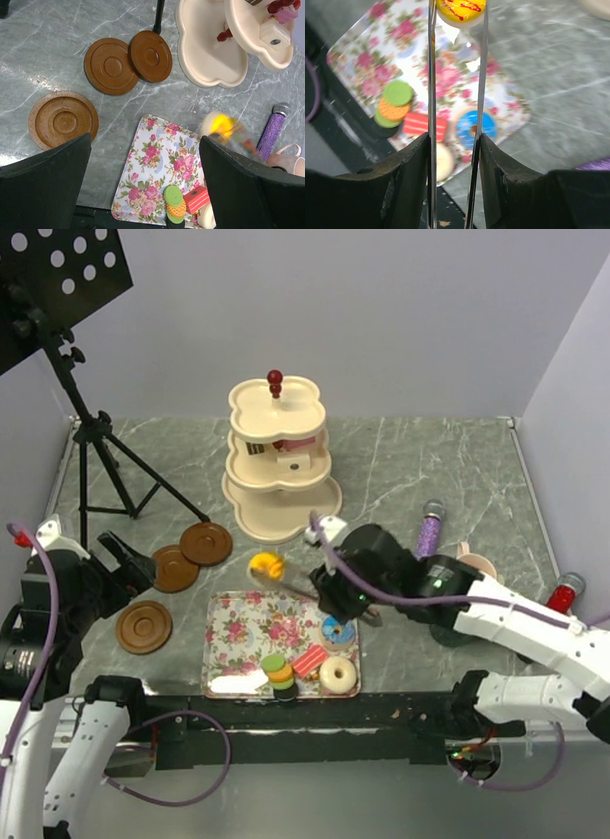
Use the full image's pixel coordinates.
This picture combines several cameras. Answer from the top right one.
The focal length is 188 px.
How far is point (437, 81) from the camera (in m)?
0.311
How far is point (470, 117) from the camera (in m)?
0.280
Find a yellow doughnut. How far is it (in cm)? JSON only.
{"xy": [460, 9], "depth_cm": 18.4}
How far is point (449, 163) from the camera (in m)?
0.293
